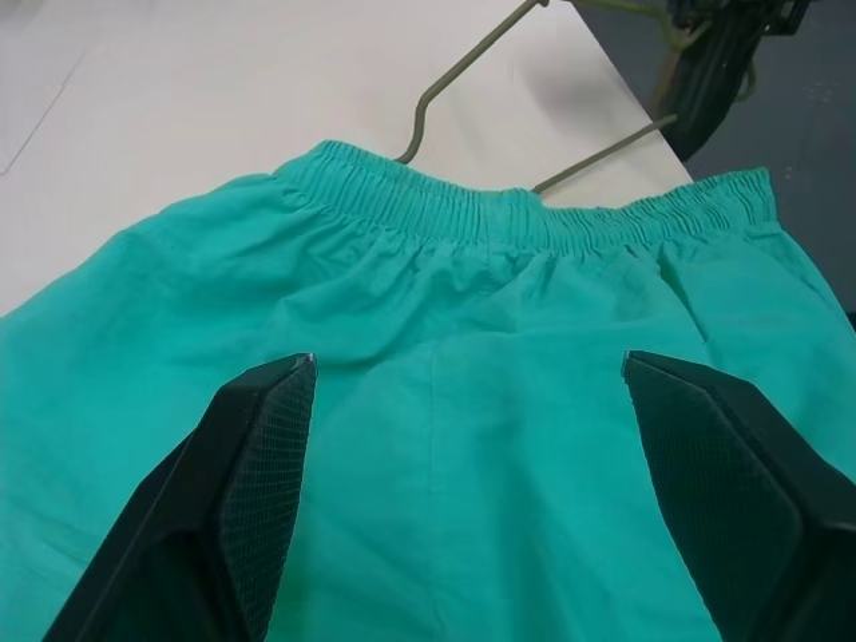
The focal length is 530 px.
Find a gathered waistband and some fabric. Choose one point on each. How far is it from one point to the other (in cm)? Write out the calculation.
Gathered waistband: at (343, 177), depth ~ 22.0 cm
Fabric: at (479, 504), depth ~ 14.8 cm
Gap across the image ~ 12.3 cm
Depth gap = 22.0 - 14.8 = 7.2 cm
Distance = sqrt(gap across the image**2 + depth gap**2) = sqrt(12.3**2 + 7.2**2) = 14.3 cm
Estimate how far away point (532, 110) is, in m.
0.312
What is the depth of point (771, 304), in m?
0.187
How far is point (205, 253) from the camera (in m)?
0.195
